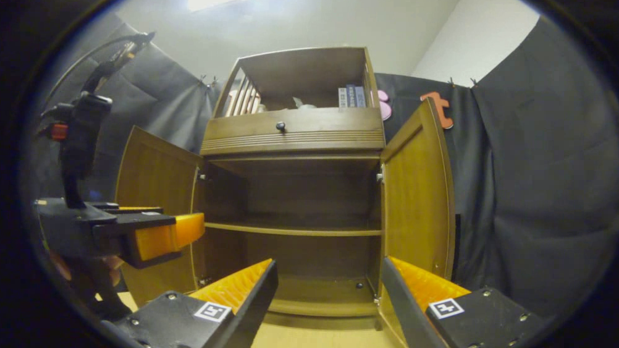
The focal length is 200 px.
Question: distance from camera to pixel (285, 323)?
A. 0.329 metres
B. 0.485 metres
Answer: B

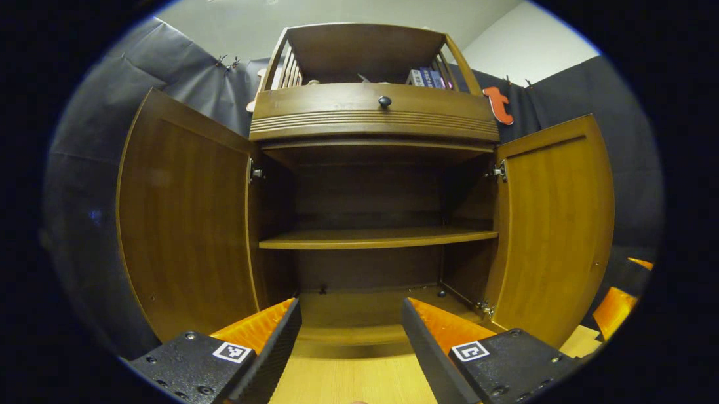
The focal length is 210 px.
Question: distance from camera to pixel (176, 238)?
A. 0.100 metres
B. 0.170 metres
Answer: B

